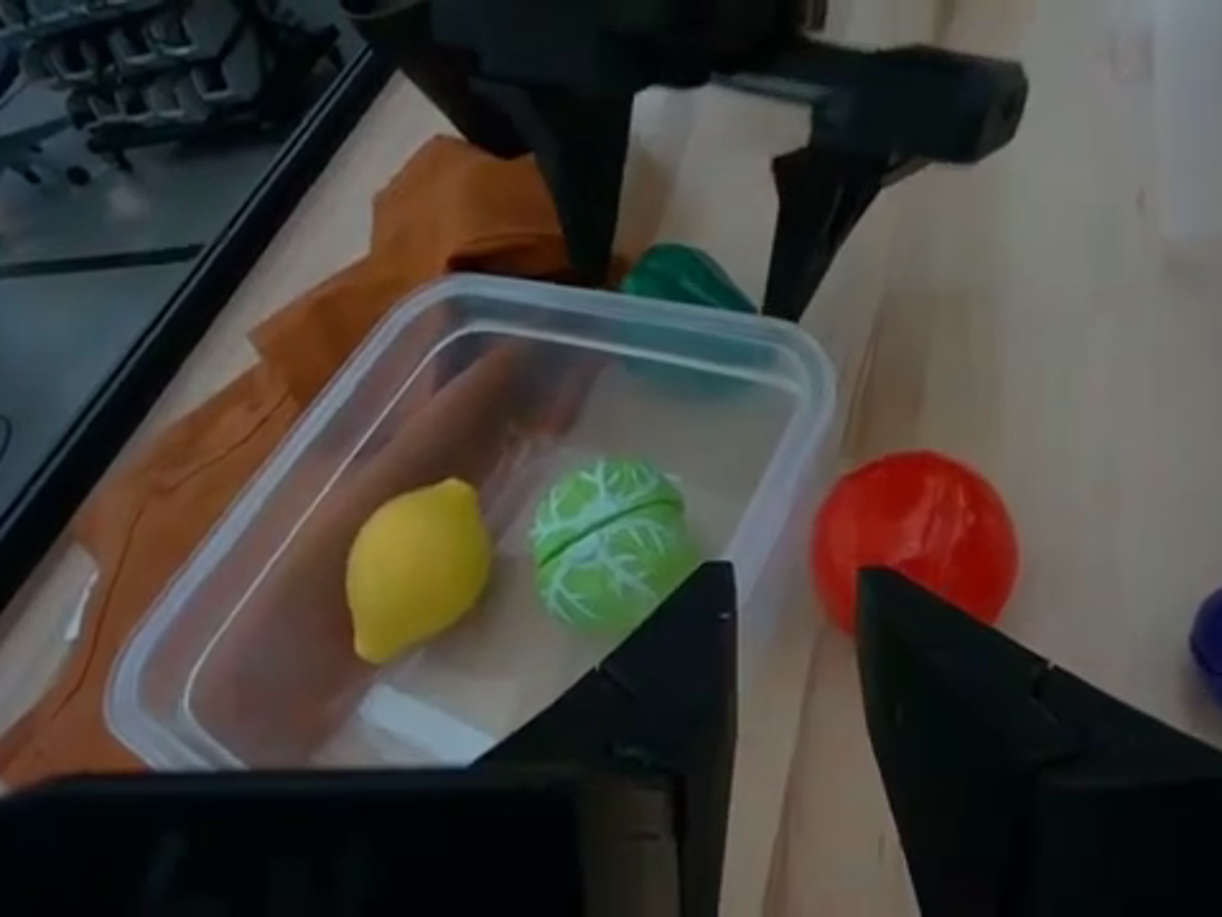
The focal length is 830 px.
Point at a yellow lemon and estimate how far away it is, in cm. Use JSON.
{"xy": [416, 566], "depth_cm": 25.7}
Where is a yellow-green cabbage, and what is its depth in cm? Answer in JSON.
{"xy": [604, 538], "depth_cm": 23.1}
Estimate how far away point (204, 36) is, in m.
2.576
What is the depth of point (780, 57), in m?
0.219
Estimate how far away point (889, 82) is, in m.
0.197
